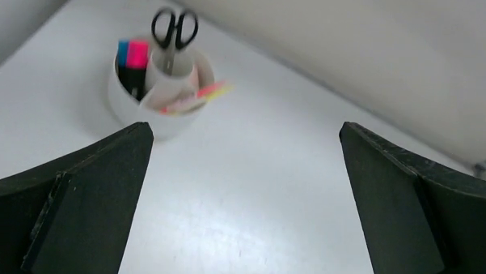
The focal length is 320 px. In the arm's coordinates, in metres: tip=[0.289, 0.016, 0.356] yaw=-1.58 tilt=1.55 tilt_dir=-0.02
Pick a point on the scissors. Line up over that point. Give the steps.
Scissors: at (172, 42)
Going straight down, the gripper lands at: (120, 258)
Error right in the picture ≈ -0.015 m (as if seen from straight overhead; perspective puts the point's pixel right of the landing spot)
Error up in the picture ≈ 0.249 m
Picture right, in the arm's axes = (cos(yaw), sin(yaw)) = (cos(-1.58), sin(-1.58)) = (-0.009, -1.000)
Picture up, in the arm's axes = (-sin(yaw), cos(yaw)) = (1.000, -0.009)
Move = error right × picture right + error up × picture up = -0.015 × (-0.009, -1.000) + 0.249 × (1.000, -0.009) = (0.249, 0.013) m
New position = tip + move = (0.289, 0.016) + (0.249, 0.013) = (0.538, 0.029) m
Length of the move = √(0.249² + 0.013²) = 0.249 m
Lined up before moving (within 0.02 m)? 0.249 ≥ 0.02, so no
